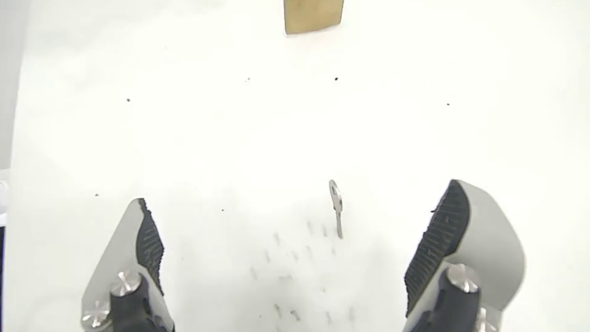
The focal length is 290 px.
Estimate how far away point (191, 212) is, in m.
0.190
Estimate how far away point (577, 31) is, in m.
0.217
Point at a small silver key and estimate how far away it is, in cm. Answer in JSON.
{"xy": [336, 205], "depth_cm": 18.5}
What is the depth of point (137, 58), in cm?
23.5
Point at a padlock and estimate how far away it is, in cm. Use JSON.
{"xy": [314, 3], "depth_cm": 20.9}
